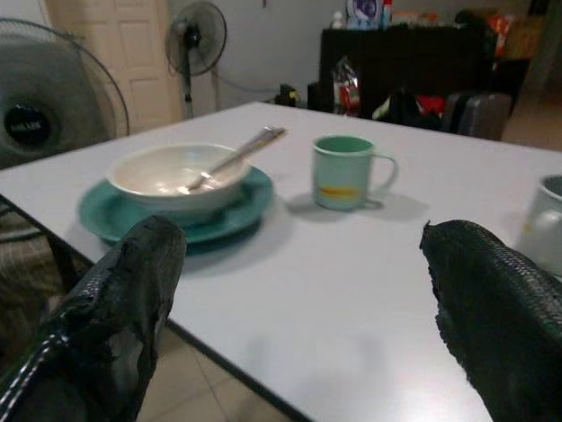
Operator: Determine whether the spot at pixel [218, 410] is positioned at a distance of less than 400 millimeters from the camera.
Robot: No
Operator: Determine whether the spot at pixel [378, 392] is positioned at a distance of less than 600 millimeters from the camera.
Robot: Yes
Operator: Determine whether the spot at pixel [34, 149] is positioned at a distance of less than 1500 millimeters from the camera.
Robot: Yes
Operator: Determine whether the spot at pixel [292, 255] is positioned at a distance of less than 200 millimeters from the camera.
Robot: No
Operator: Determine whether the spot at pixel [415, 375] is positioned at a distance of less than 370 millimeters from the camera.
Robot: Yes
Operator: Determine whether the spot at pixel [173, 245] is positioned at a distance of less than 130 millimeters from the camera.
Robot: Yes
